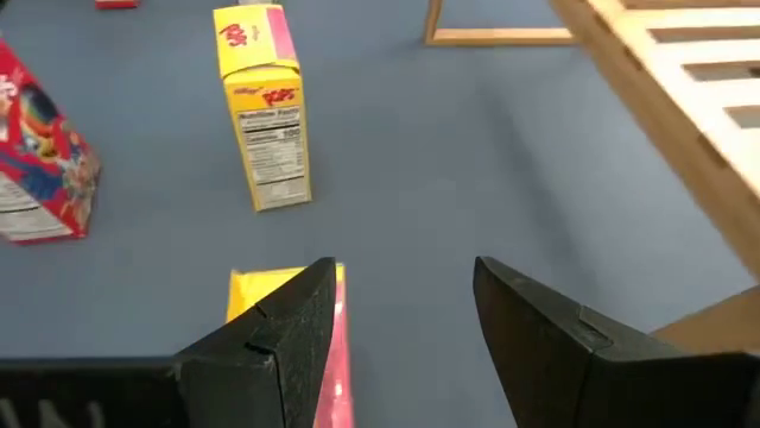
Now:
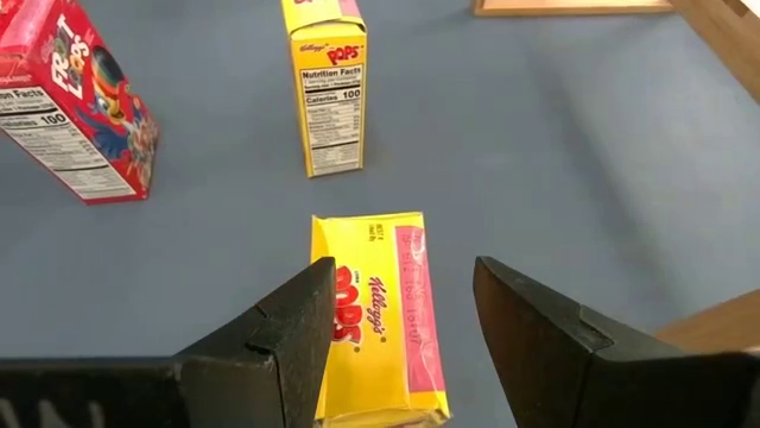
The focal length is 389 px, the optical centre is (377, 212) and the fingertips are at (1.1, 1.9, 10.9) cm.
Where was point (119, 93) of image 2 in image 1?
[53, 131]
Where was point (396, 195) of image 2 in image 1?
[346, 226]
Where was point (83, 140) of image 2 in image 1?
[9, 184]
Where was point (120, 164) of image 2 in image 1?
[53, 204]
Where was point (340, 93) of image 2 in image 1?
[279, 132]
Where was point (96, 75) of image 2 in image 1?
[25, 114]
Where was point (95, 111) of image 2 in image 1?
[23, 152]
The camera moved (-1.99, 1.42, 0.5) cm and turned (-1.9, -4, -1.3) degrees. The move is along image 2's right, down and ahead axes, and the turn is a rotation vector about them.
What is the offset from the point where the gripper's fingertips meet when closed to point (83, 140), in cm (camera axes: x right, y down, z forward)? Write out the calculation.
In image 1: (9, 184)
Lens distortion: small
Corrected for the turn = (9, 184) rotated by (1.9, 4, 1.3) degrees = (57, 165)
Disparity in x = 57 − 83 = -26 px
Pixels from centre = 57 − 377 = -320 px
Depth = (focal length × move right − pixels from centre × move ahead) ÷ disparity = (389 × (-1.99) − (-320) × 0.5) ÷ (-26) = (-774.11 − (-160)) ÷ (-26) = -614.11 ÷ (-26) = 23.6 cm
Right of the camera ≈ -18.1 cm
Down from the camera ≈ -4.4 cm
Offset = (right, down, depth) − fingertips = (-18.1, -4.4, 23.6) − (1.1, 1.9, 10.9) = (-19.2, -6.3, 12.7) cm
Would the fingertips close on that exact spot? no
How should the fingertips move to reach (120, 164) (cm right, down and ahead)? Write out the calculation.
In image 1: (53, 204)
Lens distortion: small
Corrected for the turn = (53, 204) rotated by (1.9, 4, 1.3) degrees = (96, 185)
Disparity in x = 96 − 120 = -24 px
Pixels from centre = 96 − 377 = -281 px
Depth = (focal length × move right − pixels from centre × move ahead) ÷ disparity = (389 × (-1.99) − (-281) × 0.5) ÷ (-24) = (-774.11 − (-140.5)) ÷ (-24) = -633.61 ÷ (-24) = 26.4 cm
Right of the camera ≈ -17.7 cm
Down from the camera ≈ -3.3 cm
Offset = (right, down, depth) − fingertips = (-17.7, -3.3, 26.4) − (1.1, 1.9, 10.9) = (-18.8, -5.2, 15.5) cm
Would the fingertips close on that exact spot? no
